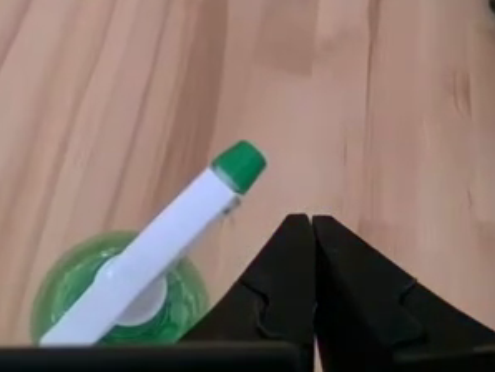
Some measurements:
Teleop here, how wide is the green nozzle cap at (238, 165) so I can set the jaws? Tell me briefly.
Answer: About 1.6 centimetres.
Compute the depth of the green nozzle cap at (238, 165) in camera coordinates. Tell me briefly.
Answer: Around 18.1 centimetres.
